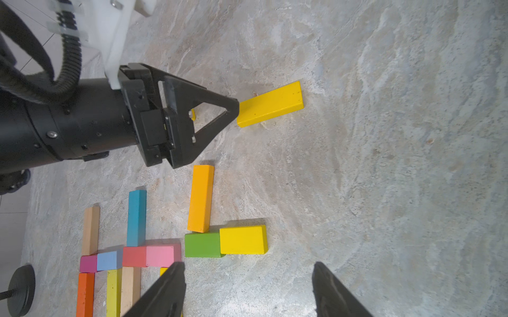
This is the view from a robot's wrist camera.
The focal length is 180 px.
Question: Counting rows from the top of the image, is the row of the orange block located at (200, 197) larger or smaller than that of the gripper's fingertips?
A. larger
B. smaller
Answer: B

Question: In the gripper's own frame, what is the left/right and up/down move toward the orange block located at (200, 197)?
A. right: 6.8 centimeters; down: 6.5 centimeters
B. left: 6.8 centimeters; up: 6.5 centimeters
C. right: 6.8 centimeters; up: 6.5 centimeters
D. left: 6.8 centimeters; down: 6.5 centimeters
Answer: D

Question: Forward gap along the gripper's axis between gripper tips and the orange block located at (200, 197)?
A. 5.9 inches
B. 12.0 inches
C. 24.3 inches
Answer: A

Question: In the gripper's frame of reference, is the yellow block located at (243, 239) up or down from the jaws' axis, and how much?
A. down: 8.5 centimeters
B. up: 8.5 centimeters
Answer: A

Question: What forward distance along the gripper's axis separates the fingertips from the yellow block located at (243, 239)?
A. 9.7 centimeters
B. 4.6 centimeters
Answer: A

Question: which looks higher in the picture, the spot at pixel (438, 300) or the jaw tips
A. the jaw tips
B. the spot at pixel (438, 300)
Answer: A

